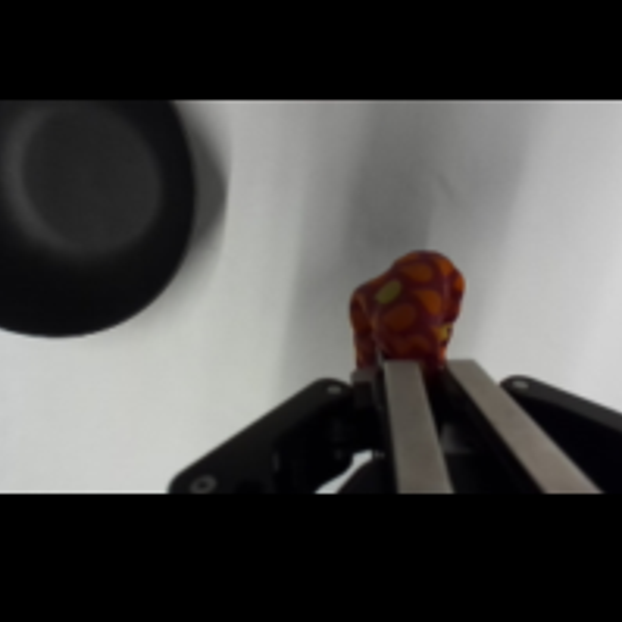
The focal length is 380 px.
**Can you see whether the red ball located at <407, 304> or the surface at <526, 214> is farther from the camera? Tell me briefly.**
The surface at <526, 214> is further away.

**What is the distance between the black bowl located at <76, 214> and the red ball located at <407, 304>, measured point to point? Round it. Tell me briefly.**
approx 24 cm

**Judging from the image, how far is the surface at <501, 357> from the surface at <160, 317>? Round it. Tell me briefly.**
Roughly 26 cm.

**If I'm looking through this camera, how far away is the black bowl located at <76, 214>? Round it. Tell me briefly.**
26 cm.

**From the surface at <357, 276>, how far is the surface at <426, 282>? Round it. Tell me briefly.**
Best guess: 14 cm.

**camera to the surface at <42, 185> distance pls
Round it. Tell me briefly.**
Estimated at 25 cm.

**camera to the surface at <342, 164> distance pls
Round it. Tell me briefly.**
Maybe 25 cm.

